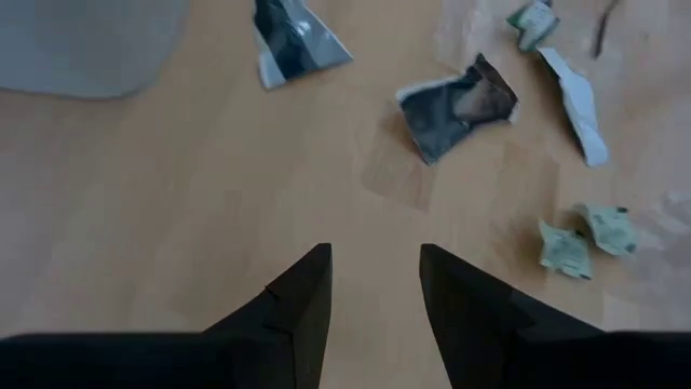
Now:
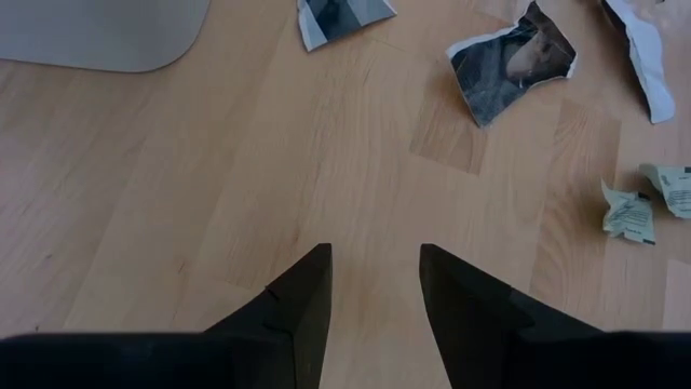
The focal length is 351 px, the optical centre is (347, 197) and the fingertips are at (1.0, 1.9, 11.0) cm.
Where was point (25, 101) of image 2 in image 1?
out of view
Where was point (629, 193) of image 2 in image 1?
[566, 231]
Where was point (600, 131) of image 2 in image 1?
[541, 172]
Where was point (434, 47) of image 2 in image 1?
[387, 89]
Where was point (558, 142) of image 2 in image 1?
[501, 181]
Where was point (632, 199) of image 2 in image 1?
[567, 236]
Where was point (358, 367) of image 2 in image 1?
out of view
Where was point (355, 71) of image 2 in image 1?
[312, 109]
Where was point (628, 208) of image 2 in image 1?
[565, 244]
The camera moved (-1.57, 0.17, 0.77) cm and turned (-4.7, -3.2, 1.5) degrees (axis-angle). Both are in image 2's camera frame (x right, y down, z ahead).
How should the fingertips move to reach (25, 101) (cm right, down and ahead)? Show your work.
In image 1: out of view, so can't triangulate
Estimated depth ≈ 16.2 cm
Right of the camera ≈ -15.1 cm
Down from the camera ≈ -4.5 cm
From the fingertips = (right, down, depth) - fingertips = (-15.1, -4.5, 16.2) - (1.0, 1.9, 11.0) = (-16.1, -6.4, 5.2) cm
Would the fingertips close on that exact spot? no
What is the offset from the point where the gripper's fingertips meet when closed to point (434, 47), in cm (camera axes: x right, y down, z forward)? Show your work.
In image 1: (387, 89)
Lens distortion: small
With the camera's turn undone = (387, 89) rotated by (4.7, 3.2, -1.5) degrees = (405, 54)
Shift in x = 405 - 434 = -29 px
Pixels from centre = 405 - 347 = 58 px
Depth = (focal length · move right - pixels from centre · move ahead) / shift = (351 · (-1.57) - 58 · 0.77) / (-29) = (-551.07 - 44.66) / (-29) = -595.73 / (-29) = 20.5 cm
Right of the camera = (x - centre x) · depth / focal length = (434 - 347) · 20.5 / 351 = 5.1 cm
Down from the camera = (y - centre y) · depth / focal length = (47 - 197) · 20.5 / 351 = -8.8 cm
From the fingertips = (right, down, depth) - fingertips = (5.1, -8.8, 20.5) - (1.0, 1.9, 11.0) = (4.1, -10.7, 9.5) cm
Would the fingertips close on that exact spot? no
